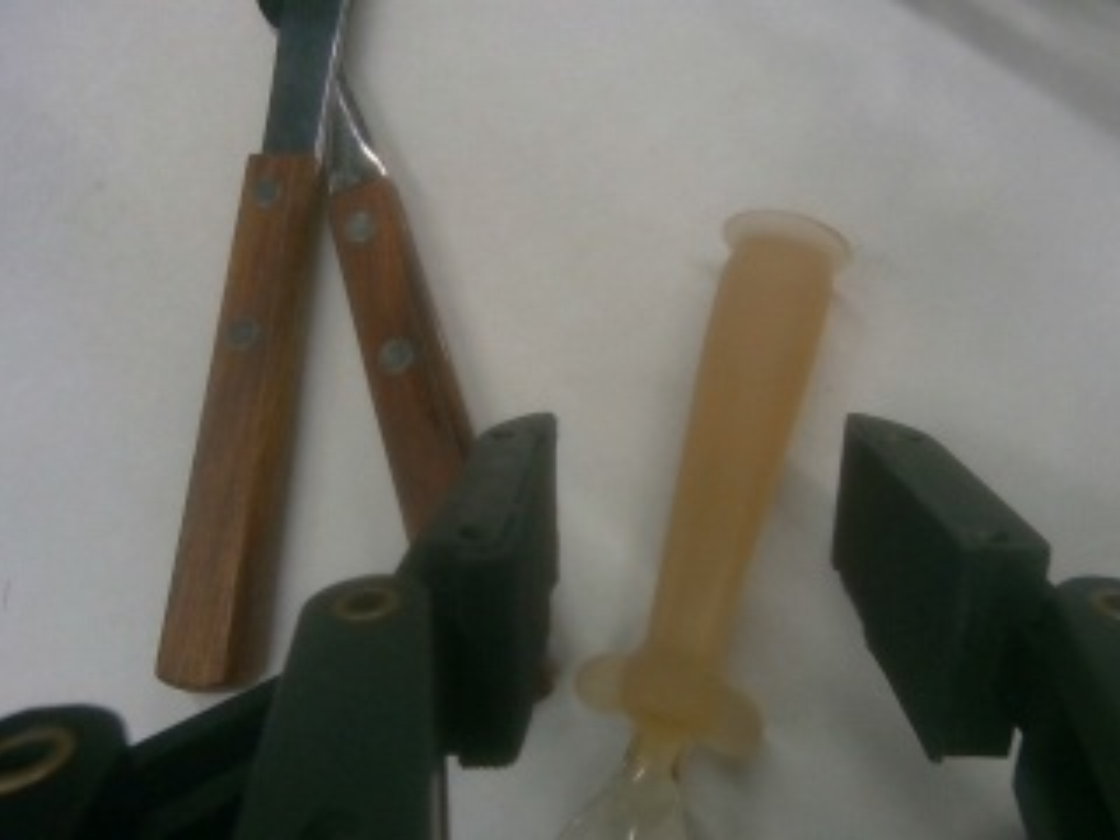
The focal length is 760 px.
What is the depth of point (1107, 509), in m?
0.117
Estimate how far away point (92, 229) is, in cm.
16.0
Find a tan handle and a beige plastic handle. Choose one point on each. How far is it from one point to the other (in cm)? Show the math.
Tan handle: pixel (246, 432), depth ≈ 13.2 cm
Beige plastic handle: pixel (659, 684), depth ≈ 9.2 cm
Gap across the image ≈ 7.6 cm
Depth gap = 13.2 − 9.2 = 4.0 cm
Distance = √(gap across the image² + depth gap²) = √(7.6² + 4.0²) = 8.6 cm
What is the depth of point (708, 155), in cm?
14.1
